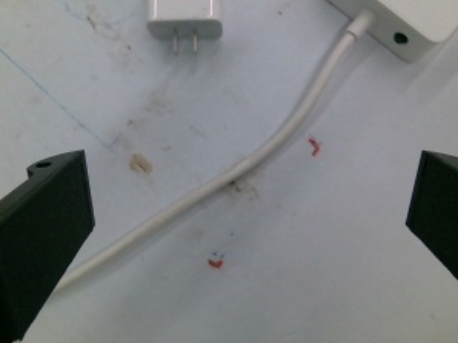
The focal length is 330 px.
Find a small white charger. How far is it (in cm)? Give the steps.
Position in the image: (188, 5)
Endpoints: (146, 13), (222, 13)
Span in pixels = 222 − 146 = 76 px
True span ≈ 4.5 cm
Distance from the camera = focal length × true span / span in pixels = 330 × 4.5 / 76 = 19.5 cm
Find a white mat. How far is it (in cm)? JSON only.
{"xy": [9, 82], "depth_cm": 22.8}
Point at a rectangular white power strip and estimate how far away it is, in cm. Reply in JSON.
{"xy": [408, 8], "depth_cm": 19.2}
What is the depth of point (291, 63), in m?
0.221
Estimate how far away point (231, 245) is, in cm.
21.1
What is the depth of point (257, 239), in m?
0.210
